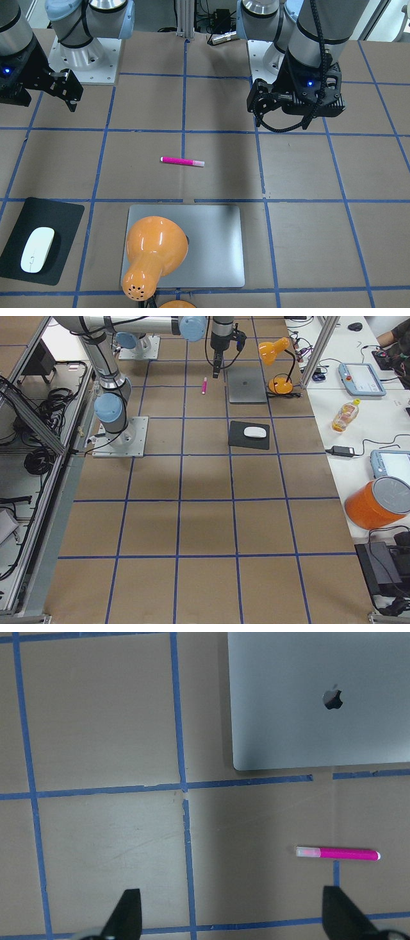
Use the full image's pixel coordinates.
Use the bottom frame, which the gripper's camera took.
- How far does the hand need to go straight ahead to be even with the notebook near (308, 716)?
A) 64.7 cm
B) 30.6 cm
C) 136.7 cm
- B
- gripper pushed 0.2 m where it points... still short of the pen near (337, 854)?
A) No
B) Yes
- B
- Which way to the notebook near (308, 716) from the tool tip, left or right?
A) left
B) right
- B
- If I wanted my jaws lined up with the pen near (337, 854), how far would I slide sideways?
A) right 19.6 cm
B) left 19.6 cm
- A
